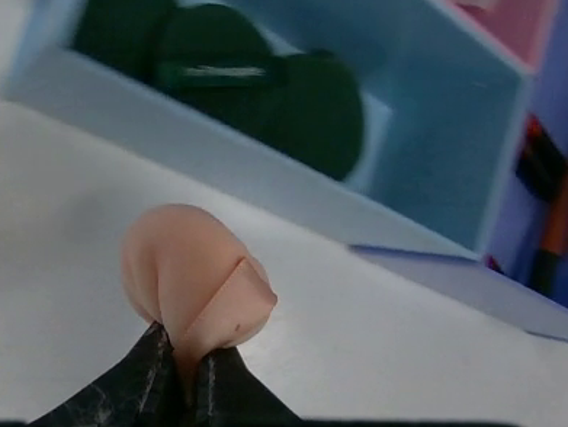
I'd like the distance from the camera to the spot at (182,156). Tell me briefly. Roughly 7.8 in.
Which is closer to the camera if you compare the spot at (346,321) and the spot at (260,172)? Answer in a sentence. The spot at (260,172) is in front.
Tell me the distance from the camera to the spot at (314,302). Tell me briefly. Estimated at 10.6 in.
